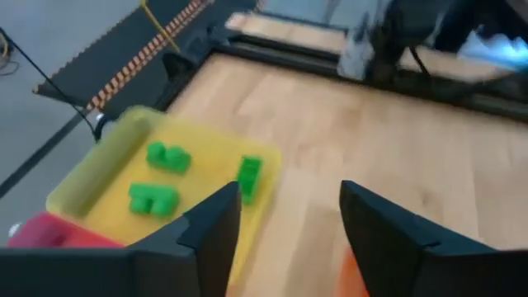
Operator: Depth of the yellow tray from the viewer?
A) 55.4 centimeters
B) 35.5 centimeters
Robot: B) 35.5 centimeters
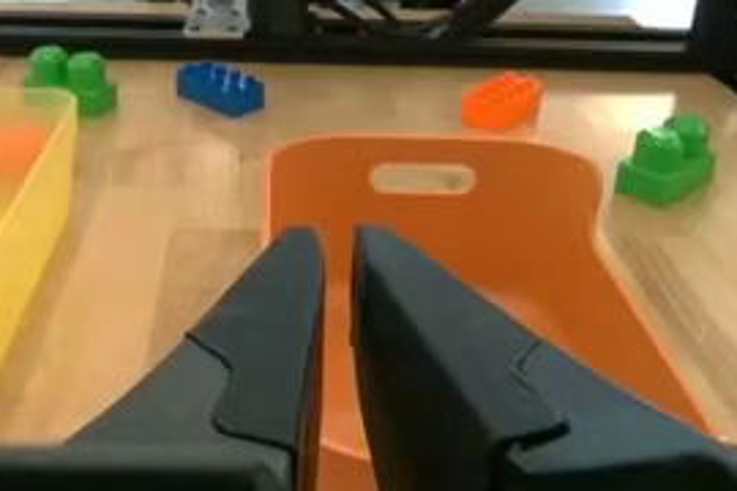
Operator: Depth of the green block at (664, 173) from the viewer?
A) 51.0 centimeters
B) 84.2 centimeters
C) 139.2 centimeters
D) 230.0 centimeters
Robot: A) 51.0 centimeters
